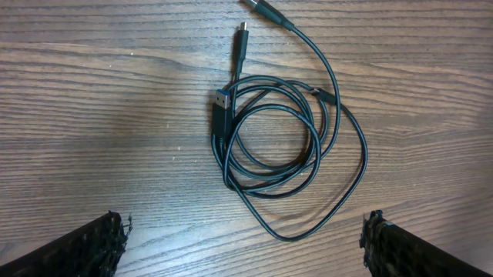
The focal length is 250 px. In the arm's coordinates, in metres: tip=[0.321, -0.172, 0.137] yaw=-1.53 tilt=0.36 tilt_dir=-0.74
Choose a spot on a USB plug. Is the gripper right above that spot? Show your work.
USB plug: pixel (222, 105)
Going straight down, the gripper lands at: (206, 144)
Error right in the image ≈ 0.011 m
Error up in the image ≈ 0.039 m
Image right, in the arm's axes = (cos(yaw), sin(yaw)) = (cos(-1.53), sin(-1.53)) = (0.041, -0.999)
Image up, in the arm's axes = (-sin(yaw), cos(yaw)) = (0.999, 0.041)
Move = error right * image right + error up * image up = 0.011 * (0.041, -0.999) + 0.039 * (0.999, 0.041) = (0.039, -0.009) m
Goal = tip + move = (0.321, -0.172) + (0.039, -0.009) = (0.360, -0.181) m
Distance to move = sqrt(0.039^2 + (-0.009)^2) = 0.040 m
Lined up (within 0.02 m)? 0.040 >= 0.02, so no
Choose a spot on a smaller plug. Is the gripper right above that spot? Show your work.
Smaller plug: pixel (243, 31)
Going straight down, the gripper lands at: (206, 144)
Error right in the image ≈ 0.032 m
Error up in the image ≈ 0.099 m
Image right, in the arm's axes = (cos(yaw), sin(yaw)) = (cos(-1.53), sin(-1.53)) = (0.041, -0.999)
Image up, in the arm's axes = (-sin(yaw), cos(yaw)) = (0.999, 0.041)
Move = error right * image right + error up * image up = 0.032 * (0.041, -0.999) + 0.099 * (0.999, 0.041) = (0.100, -0.028) m
Goal = tip + move = (0.321, -0.172) + (0.100, -0.028) = (0.421, -0.200) m
Distance to move = sqrt(0.100^2 + (-0.028)^2) = 0.104 m
Lined up (within 0.02 m)? 0.104 >= 0.02, so no
